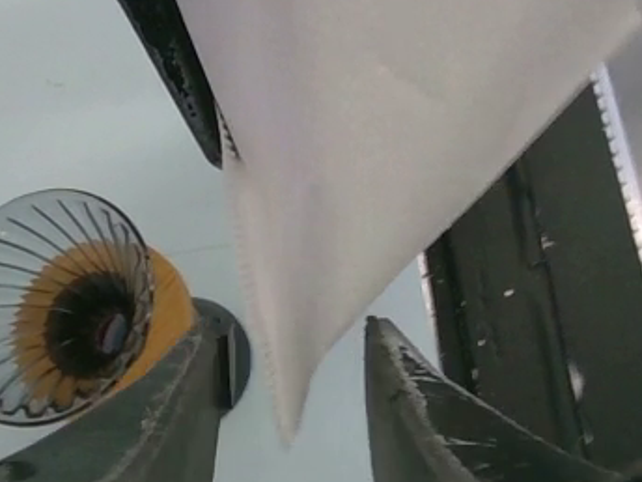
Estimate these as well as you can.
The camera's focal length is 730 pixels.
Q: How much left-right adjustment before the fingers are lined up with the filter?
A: 5.3 in left
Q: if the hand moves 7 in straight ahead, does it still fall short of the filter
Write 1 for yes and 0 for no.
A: 0
